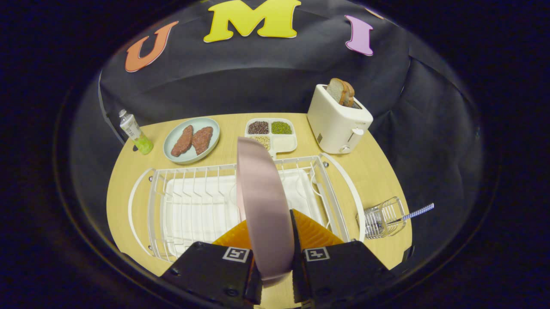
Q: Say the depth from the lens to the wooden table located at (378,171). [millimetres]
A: The wooden table located at (378,171) sits about 394 millimetres away.
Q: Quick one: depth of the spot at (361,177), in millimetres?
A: Close to 377 millimetres.
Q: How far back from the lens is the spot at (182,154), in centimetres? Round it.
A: Somewhere near 37 centimetres.
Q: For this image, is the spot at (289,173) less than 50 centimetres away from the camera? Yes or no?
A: yes
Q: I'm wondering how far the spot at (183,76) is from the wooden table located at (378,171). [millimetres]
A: About 866 millimetres, straight-line.
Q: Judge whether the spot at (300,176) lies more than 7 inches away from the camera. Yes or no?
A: yes
